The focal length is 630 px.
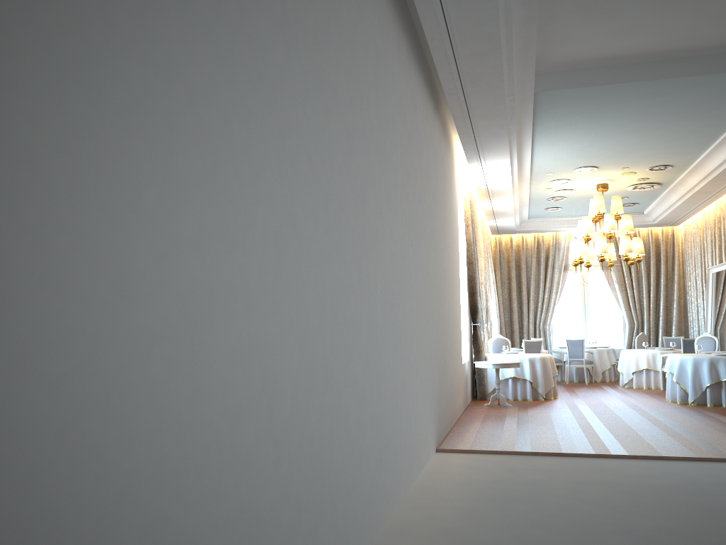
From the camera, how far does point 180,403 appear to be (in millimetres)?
1876

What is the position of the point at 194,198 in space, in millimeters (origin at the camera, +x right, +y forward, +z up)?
(-536, 2002, 236)

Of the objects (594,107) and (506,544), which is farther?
(594,107)

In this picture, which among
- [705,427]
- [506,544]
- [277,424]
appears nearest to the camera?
[277,424]

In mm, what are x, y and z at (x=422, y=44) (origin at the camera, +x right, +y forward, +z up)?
(680, 7132, 2586)

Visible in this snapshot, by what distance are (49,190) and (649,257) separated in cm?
1810

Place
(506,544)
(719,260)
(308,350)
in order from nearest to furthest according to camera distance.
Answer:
(308,350), (506,544), (719,260)

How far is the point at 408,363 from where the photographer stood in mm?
5611

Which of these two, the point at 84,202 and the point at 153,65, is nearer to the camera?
the point at 84,202

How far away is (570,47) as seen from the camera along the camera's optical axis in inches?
285

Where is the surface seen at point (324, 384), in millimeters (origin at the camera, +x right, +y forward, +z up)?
(-198, 3230, -577)

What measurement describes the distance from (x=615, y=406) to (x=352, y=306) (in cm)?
850

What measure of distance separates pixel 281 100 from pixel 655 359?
43.1ft

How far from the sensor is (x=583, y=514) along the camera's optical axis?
4655mm

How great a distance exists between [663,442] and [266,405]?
6347 mm

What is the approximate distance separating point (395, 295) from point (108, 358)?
3704 mm

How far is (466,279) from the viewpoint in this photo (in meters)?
12.0

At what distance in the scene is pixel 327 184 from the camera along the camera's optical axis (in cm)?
340

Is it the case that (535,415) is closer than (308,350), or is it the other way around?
(308,350)

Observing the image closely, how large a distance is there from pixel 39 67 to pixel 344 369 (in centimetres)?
251

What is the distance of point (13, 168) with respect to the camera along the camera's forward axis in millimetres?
1287

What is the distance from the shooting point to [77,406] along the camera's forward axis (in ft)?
4.74

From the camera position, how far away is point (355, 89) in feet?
13.4
